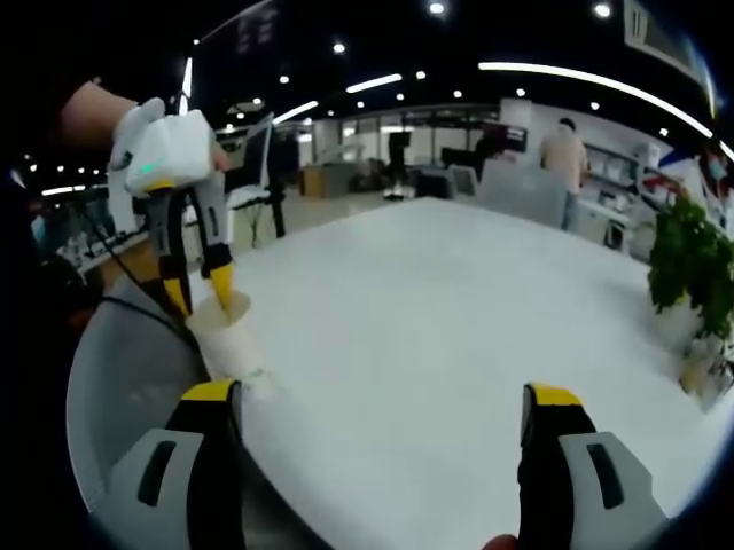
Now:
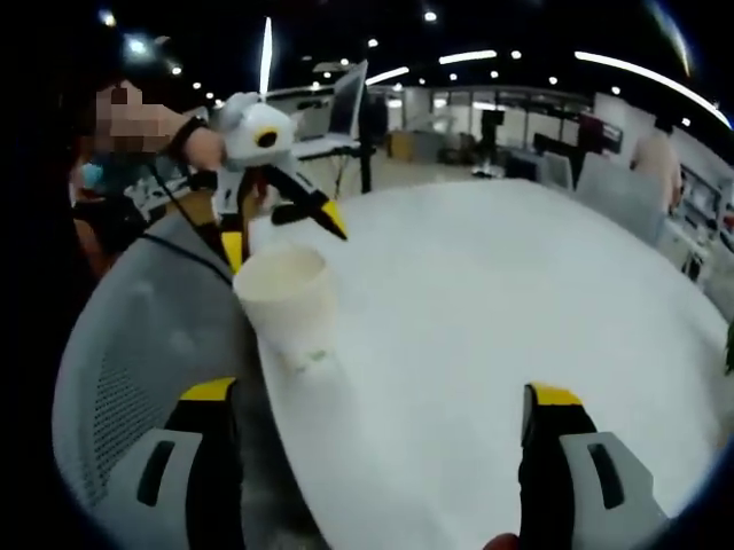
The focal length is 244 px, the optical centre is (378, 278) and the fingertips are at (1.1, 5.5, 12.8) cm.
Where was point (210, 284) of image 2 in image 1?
[164, 337]
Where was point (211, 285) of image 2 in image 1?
[165, 340]
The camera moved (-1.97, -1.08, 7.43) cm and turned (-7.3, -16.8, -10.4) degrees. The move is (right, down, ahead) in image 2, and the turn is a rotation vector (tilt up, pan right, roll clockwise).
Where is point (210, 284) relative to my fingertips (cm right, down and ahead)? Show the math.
Same point in image 1: (164, 337)
Lens distortion: too large to triangulate
Depth ≈ 25.2 cm
Right of the camera ≈ -21.1 cm
Down from the camera ≈ 0.8 cm
Offset = (right, down, depth) - fingertips = (-21.1, 0.8, 25.2) - (1.1, 5.5, 12.8) = (-22.2, -4.7, 12.4) cm
Between the fingers? no
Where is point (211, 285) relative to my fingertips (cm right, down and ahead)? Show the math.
Same point in image 1: (165, 340)
Lens distortion: too large to triangulate
Depth ≈ 25.4 cm
Right of the camera ≈ -21.0 cm
Down from the camera ≈ 0.9 cm
Offset = (right, down, depth) - fingertips = (-21.0, 0.9, 25.4) - (1.1, 5.5, 12.8) = (-22.1, -4.6, 12.6) cm
Between the fingers? no
